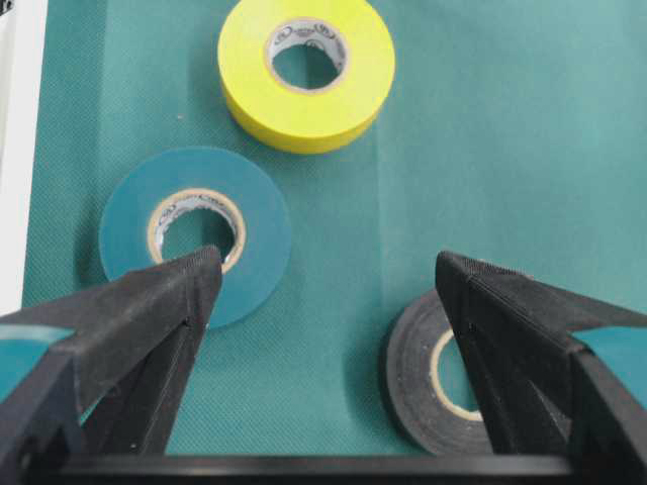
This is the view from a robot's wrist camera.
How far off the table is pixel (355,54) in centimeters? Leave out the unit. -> 1.9
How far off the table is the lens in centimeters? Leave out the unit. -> 25.8
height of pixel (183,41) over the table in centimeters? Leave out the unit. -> 0.0
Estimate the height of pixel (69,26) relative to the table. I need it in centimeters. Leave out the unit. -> 0.0
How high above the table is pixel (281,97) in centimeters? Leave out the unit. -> 1.8
